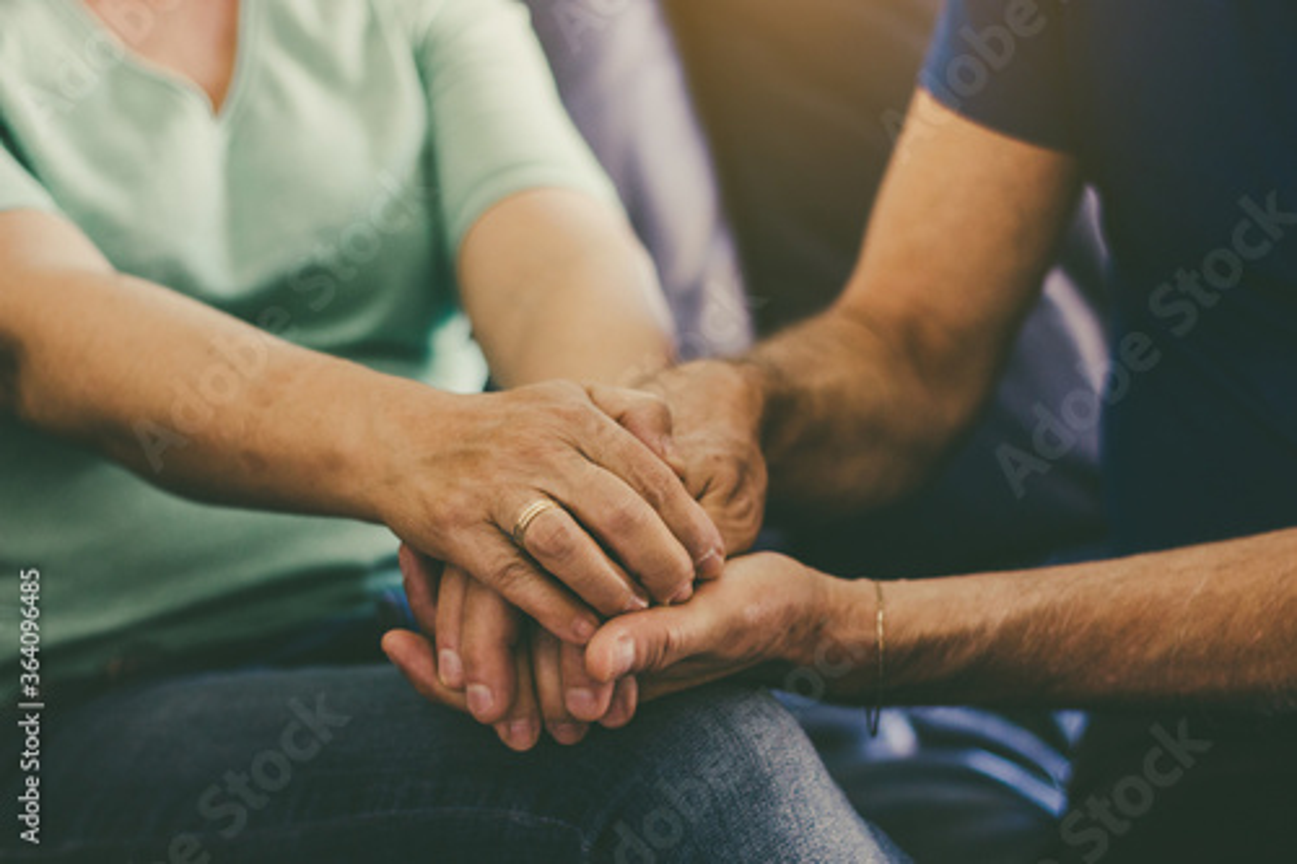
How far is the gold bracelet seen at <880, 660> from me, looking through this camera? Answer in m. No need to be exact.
About 0.71 metres.
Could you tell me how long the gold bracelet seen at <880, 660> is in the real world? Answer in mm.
About 60 millimetres.
